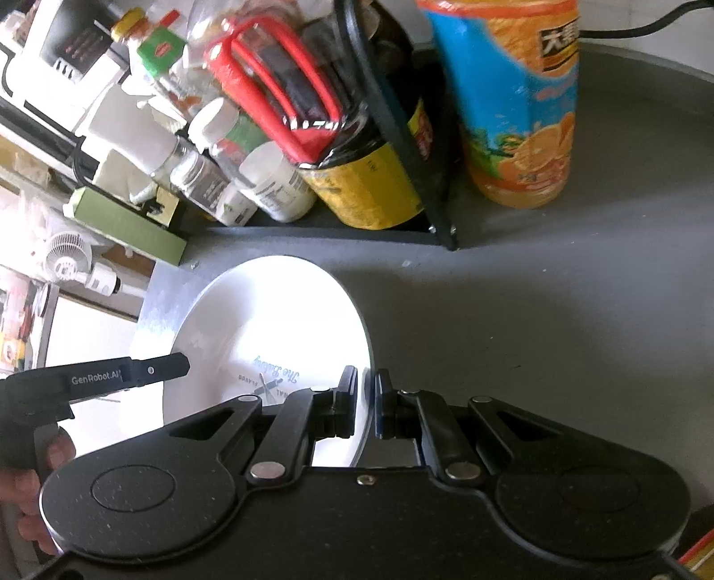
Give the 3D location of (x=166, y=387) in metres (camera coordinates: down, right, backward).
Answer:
(0.063, -0.133, -0.186)

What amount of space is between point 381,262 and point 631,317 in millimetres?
200

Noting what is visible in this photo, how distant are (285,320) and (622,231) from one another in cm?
24.9

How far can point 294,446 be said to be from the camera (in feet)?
0.21

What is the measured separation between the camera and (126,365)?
0.495 feet

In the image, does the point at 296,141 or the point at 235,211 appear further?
the point at 235,211

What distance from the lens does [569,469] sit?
0.05 meters

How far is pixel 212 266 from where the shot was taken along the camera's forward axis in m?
0.36

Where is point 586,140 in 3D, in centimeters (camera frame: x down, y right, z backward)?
(-13.5, 19.6, -22.4)

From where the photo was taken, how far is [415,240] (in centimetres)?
24.7

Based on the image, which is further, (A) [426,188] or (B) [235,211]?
(B) [235,211]

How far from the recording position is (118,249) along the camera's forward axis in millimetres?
993

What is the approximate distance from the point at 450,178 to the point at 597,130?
0.16m

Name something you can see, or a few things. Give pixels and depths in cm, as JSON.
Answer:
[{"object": "orange juice bottle", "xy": [512, 111], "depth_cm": 14.1}]

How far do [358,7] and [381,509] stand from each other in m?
0.15

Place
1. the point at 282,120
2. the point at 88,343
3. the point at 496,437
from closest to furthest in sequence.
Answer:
the point at 496,437 < the point at 282,120 < the point at 88,343

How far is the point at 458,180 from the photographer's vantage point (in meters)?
0.26

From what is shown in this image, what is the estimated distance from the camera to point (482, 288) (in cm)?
22.9
